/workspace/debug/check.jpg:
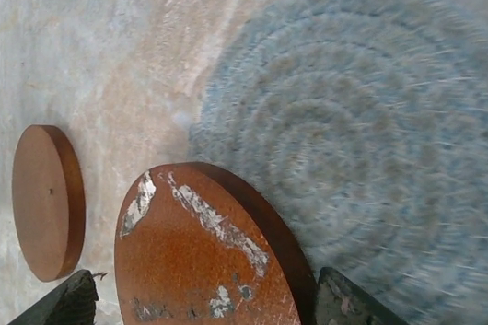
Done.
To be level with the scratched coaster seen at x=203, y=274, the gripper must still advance 17 millimeters.
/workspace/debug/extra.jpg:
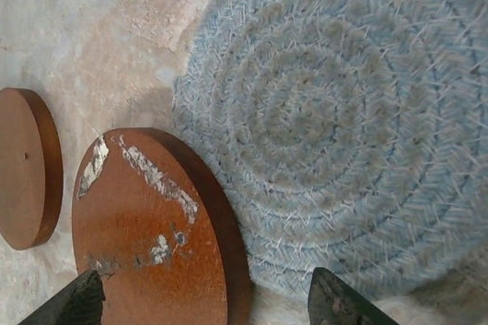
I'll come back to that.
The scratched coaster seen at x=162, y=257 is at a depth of 132 millimeters.
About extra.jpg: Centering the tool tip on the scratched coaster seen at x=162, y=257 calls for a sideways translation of 15 millimeters left.
